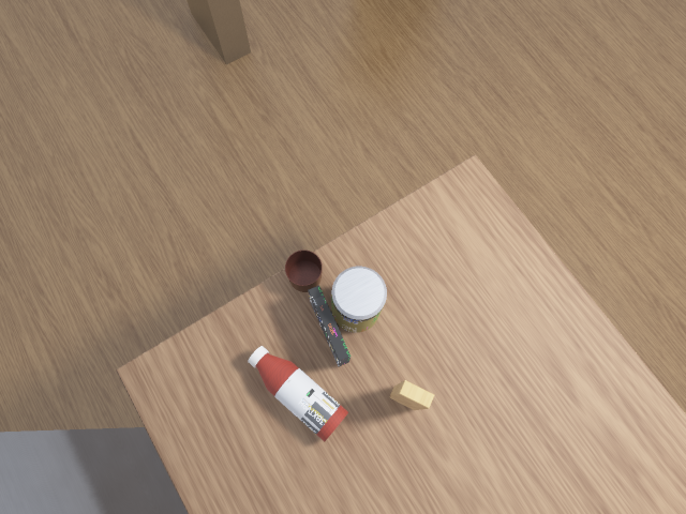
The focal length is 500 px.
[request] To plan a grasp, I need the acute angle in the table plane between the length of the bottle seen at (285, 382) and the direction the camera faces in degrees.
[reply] 53 degrees.
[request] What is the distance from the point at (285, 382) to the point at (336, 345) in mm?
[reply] 88 millimetres.
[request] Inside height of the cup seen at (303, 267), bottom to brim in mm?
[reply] 43 millimetres.
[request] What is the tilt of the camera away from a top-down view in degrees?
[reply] 18 degrees.
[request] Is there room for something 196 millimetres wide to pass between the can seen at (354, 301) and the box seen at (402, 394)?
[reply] Nope.
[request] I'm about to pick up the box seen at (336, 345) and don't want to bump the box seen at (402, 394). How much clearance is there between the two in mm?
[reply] 75 millimetres.
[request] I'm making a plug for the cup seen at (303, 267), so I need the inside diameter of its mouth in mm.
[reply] 53 millimetres.
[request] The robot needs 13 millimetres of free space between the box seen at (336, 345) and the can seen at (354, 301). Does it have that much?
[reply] Nope.
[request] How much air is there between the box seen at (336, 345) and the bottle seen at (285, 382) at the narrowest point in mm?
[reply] 40 millimetres.
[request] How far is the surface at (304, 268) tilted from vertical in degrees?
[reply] 90 degrees.
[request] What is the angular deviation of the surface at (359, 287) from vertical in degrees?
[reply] 90 degrees.
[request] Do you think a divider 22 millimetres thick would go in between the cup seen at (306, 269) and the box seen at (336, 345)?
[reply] Nope.
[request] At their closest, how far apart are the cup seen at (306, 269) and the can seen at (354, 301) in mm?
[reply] 30 millimetres.
